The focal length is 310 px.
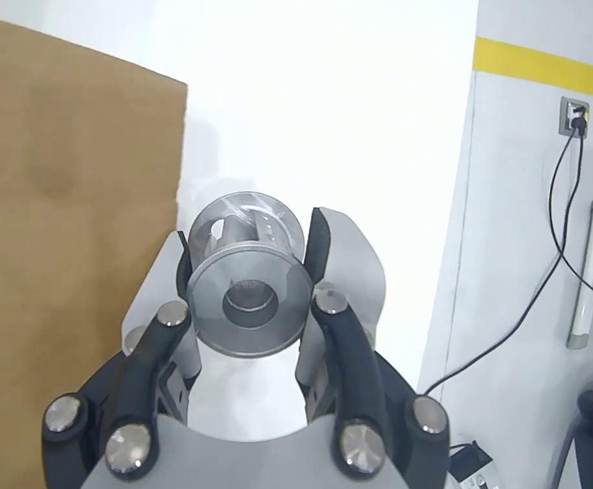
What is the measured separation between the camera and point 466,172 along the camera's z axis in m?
0.911

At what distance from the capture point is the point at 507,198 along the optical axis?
947mm

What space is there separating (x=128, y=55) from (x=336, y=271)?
21.8 cm

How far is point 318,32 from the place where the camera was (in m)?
0.229

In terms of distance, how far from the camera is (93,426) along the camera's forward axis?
0.068 metres

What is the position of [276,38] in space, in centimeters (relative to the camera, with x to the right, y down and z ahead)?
(-1.5, -15.2, 22.2)

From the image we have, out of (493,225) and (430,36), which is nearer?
(430,36)

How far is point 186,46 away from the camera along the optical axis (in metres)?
0.208

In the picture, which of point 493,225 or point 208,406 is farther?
point 493,225

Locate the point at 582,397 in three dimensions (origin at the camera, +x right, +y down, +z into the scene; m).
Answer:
(0.919, 0.492, 1.073)

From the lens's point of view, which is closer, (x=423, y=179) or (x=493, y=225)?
(x=423, y=179)

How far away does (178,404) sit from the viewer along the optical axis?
82 millimetres

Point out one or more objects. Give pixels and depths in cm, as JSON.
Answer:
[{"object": "small metal spool", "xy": [247, 293], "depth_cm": 10.4}]

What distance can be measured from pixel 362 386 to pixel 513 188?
3.564ft

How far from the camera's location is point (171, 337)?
0.080m

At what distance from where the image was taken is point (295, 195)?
242 millimetres

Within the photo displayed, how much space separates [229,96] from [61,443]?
21.6 centimetres

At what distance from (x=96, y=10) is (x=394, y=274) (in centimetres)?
30.3
